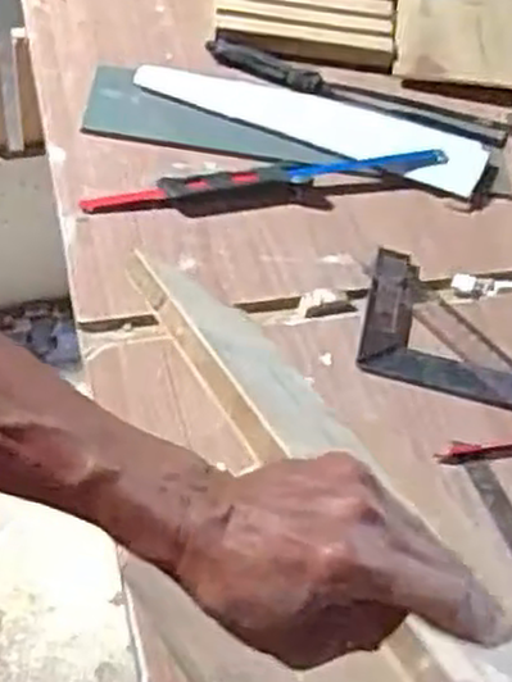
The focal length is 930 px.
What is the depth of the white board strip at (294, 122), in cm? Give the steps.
Opposite edges: (136, 68), (482, 174)
Actual span ~ 31.6 cm
Span in pixels = sqrt((482 - 136)**2 + (174 - 68)**2) = 362 px
Distance from the camera = focal length * actual span / span in pixels = 930 * 31.6 / 362 = 81.2 cm
